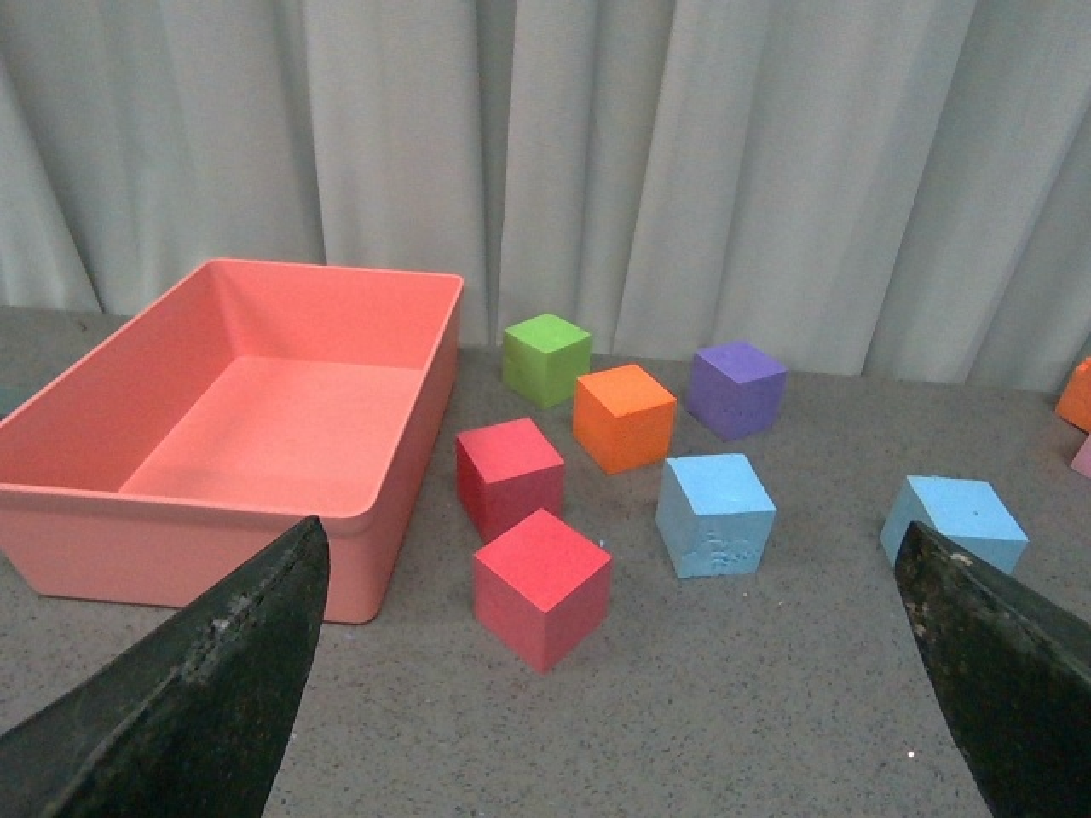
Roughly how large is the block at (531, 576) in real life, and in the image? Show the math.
Real size ≈ 8.3 cm
Edges: (492, 542), (592, 629)
Size in pixels = √((592 - 492)² + (629 - 542)²) = 133 px
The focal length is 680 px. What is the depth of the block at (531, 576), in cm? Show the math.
Distance from the camera = focal length · real size / size in pixels = 680 · 8.3 / 133 = 42.4 cm
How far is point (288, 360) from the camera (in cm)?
68.7
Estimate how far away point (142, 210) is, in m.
0.710
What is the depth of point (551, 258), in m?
0.683
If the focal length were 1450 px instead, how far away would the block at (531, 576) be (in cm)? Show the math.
Distance from the camera = focal length · real size / size in pixels = 1450 · 8.3 / 133 = 90.5 cm
